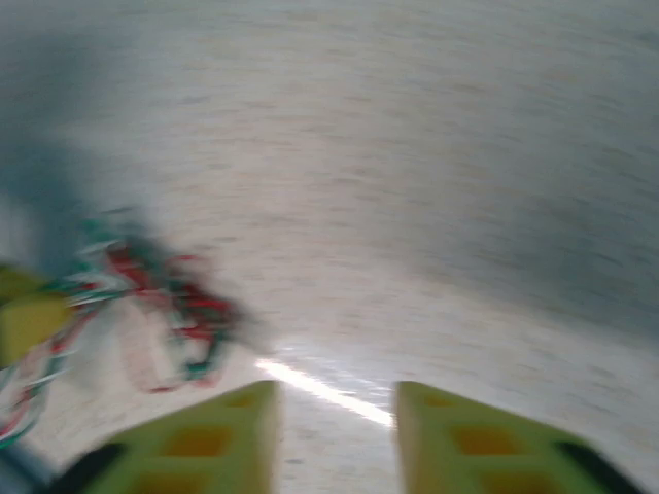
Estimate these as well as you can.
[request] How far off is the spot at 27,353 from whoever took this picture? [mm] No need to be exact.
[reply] about 203 millimeters
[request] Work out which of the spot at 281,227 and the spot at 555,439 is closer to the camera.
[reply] the spot at 555,439
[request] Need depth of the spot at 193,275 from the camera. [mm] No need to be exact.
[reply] about 212 millimeters
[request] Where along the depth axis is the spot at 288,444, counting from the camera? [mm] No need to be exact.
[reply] about 188 millimeters
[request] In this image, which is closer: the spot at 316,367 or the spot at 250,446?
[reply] the spot at 250,446
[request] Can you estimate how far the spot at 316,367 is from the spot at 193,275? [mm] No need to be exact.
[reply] about 83 millimeters
